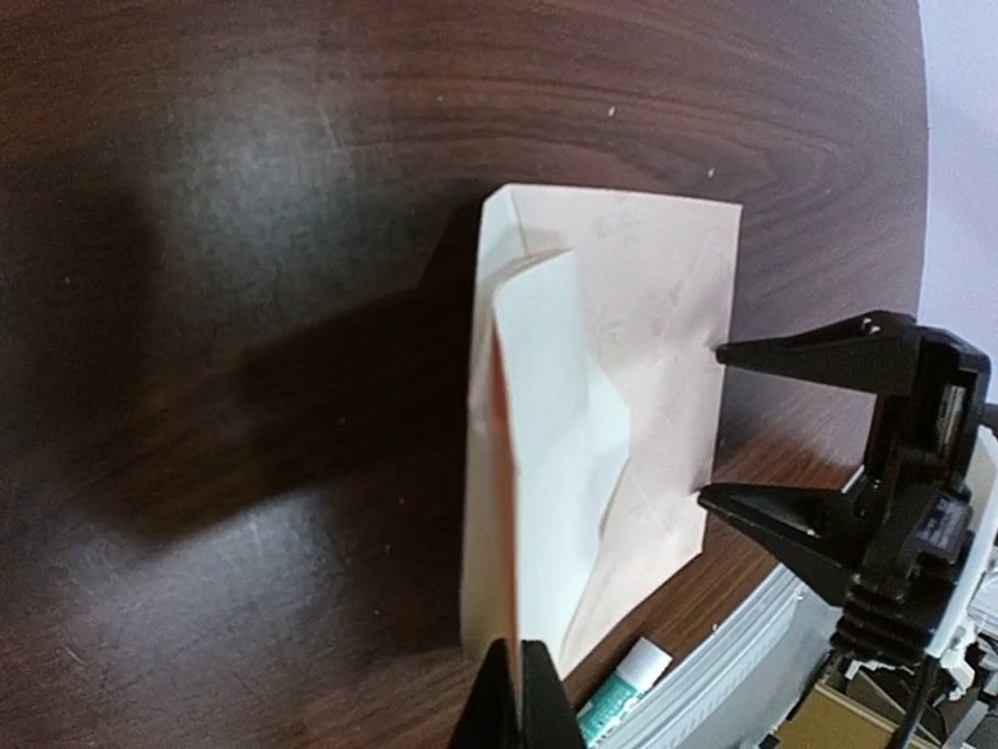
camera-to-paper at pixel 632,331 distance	16.7 cm
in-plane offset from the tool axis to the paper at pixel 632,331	3.7 cm to the right, 3.5 cm up
